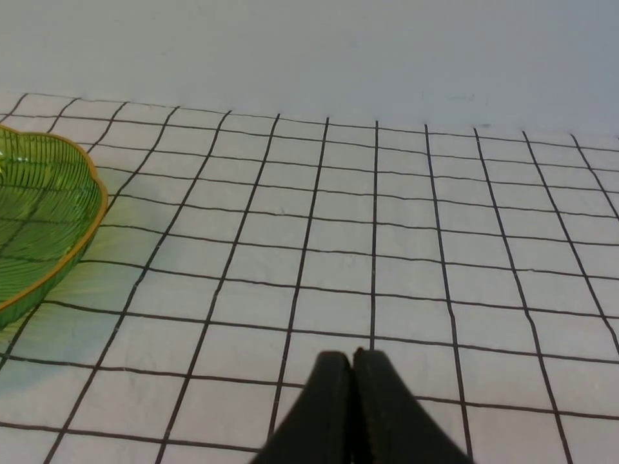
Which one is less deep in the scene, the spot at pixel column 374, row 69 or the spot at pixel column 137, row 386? The spot at pixel column 137, row 386
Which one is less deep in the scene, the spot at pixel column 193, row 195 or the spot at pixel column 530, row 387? The spot at pixel column 530, row 387
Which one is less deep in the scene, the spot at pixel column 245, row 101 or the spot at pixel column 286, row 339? The spot at pixel column 286, row 339
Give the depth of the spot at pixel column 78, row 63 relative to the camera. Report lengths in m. 0.562 m
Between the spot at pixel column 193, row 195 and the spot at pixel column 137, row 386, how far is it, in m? 0.185 m
